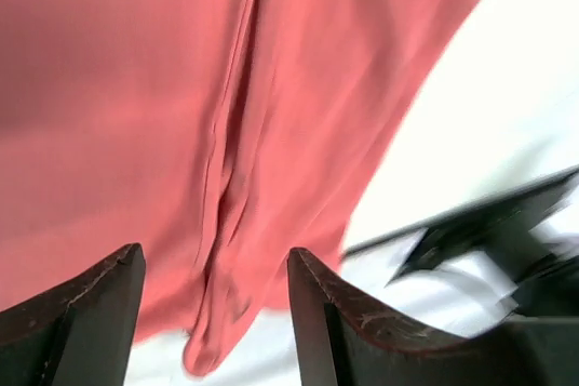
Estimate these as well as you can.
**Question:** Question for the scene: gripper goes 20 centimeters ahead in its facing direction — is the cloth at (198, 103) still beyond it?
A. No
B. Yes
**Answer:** A

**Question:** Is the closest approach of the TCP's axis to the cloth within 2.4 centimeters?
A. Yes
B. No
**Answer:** A

